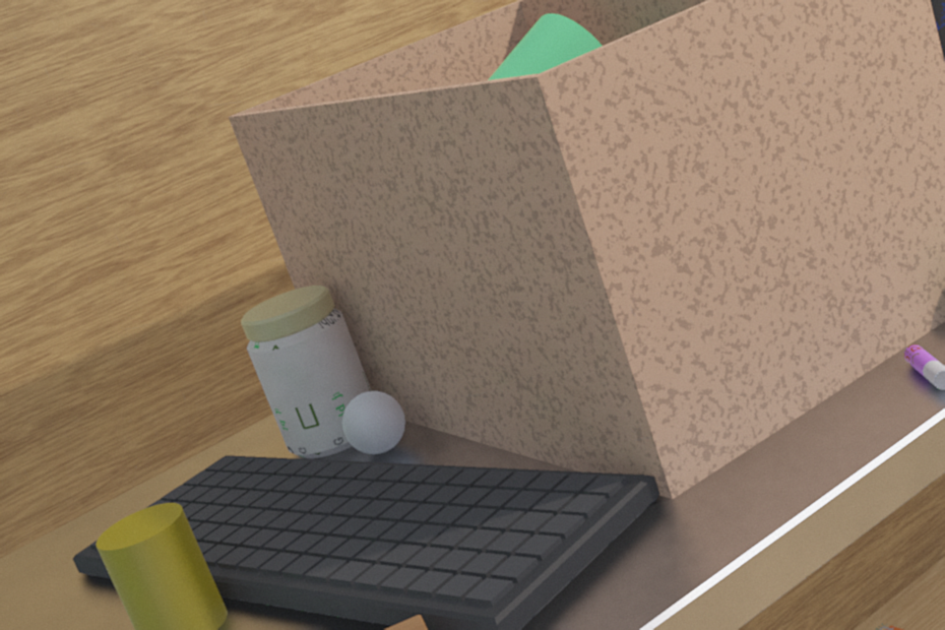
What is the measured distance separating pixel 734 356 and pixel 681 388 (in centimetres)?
3.7

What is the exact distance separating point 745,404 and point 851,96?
174 mm

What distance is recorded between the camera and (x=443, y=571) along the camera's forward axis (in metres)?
0.66

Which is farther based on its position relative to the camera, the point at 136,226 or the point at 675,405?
the point at 136,226

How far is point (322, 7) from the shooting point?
1271mm

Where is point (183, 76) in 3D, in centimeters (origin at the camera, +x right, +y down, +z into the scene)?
(-25.4, -21.0, 120.3)

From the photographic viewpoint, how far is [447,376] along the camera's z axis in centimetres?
83.4

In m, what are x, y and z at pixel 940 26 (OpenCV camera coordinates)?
(1.379, -0.851, 4.037)

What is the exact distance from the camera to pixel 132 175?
118.4cm

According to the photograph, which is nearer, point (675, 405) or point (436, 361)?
point (675, 405)

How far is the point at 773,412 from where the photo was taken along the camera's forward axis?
0.71 meters

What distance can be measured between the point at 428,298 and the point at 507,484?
0.459 ft

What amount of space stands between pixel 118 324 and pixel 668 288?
0.66 meters

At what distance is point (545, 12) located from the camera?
40.65 inches

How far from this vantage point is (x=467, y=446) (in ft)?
2.75

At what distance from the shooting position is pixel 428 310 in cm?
81.6

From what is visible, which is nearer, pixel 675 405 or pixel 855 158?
pixel 675 405
